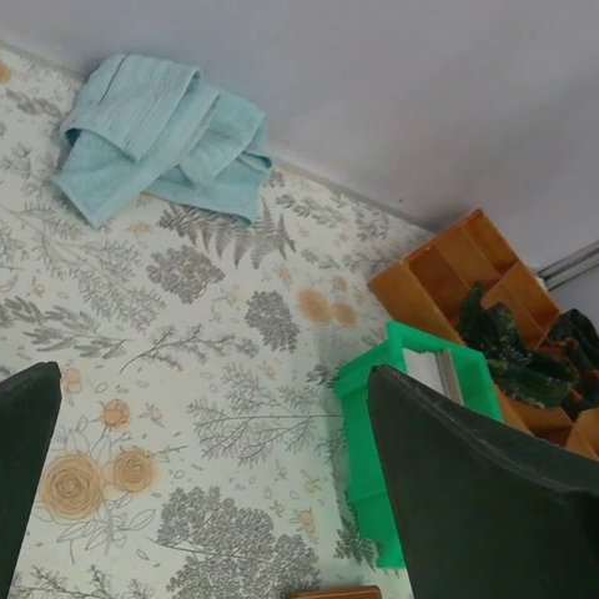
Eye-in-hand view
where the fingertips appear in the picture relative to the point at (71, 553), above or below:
above
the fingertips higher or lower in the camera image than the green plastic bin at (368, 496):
higher
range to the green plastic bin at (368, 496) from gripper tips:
12.2 in
